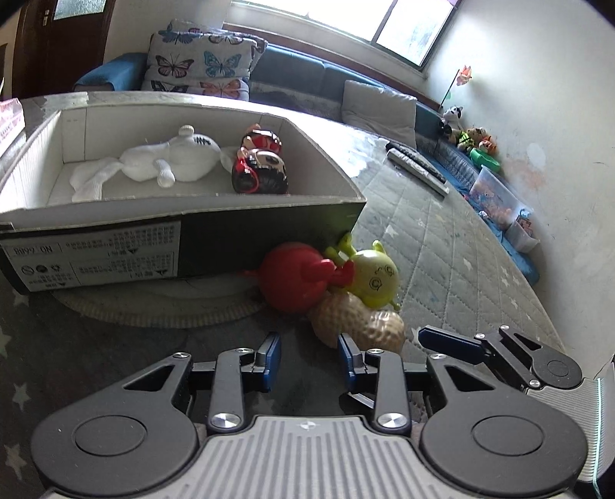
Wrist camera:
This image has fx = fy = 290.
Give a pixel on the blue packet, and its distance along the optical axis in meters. no blue packet in this image
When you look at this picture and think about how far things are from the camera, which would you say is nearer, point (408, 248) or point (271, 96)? point (408, 248)
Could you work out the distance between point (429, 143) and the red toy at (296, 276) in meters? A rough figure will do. about 2.39 meters
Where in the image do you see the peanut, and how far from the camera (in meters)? (358, 321), 0.19 meters
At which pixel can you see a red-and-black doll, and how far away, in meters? (260, 169), 0.24 meters
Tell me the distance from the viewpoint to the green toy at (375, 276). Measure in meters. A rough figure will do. about 0.21 meters
